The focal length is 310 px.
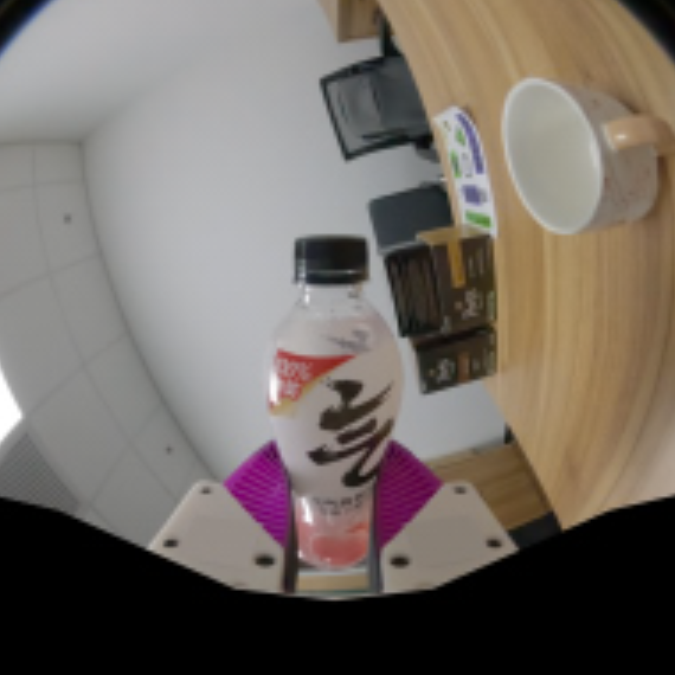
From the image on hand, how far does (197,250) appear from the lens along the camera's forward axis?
1.632m

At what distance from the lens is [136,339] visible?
74.93 inches

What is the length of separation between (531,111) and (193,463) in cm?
278.2

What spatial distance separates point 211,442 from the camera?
2.277 m

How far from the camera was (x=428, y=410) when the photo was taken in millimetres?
2061

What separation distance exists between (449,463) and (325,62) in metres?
2.806

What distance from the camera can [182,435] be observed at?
2.232m

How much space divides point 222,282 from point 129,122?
1311mm

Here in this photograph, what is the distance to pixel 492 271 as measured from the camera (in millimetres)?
420

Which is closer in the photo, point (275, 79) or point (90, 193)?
point (275, 79)

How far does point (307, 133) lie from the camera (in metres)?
1.354

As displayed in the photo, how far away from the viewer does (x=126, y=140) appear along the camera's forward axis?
1.310 metres

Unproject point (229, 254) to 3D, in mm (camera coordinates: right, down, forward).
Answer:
(-614, -467, 1642)

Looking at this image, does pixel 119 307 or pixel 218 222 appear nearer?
pixel 218 222

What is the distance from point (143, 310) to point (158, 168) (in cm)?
94.4

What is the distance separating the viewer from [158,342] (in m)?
1.903

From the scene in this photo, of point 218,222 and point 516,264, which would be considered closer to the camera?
point 516,264

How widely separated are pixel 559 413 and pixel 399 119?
1031mm

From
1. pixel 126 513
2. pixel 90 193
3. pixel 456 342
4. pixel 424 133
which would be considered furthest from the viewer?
pixel 90 193

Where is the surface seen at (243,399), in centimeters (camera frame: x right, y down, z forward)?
(-65.0, 43.7, 206.5)

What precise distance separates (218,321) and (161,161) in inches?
42.09

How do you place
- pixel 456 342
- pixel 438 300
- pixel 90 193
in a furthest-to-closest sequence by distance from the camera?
pixel 90 193
pixel 456 342
pixel 438 300

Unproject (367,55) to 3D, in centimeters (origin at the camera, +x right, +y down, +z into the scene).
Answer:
(16.9, -150.3, 112.5)
